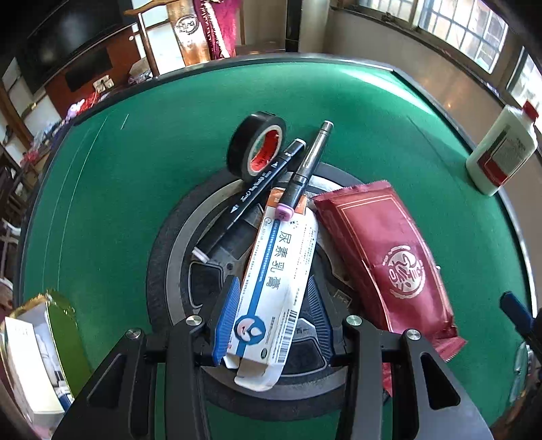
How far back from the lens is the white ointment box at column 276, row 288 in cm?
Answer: Approx. 12.9cm
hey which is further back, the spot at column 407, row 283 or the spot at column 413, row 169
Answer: The spot at column 413, row 169
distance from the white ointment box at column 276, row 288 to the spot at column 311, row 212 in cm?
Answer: Approx. 6.3cm
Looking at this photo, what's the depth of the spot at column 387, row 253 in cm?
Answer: Approx. 12.6cm
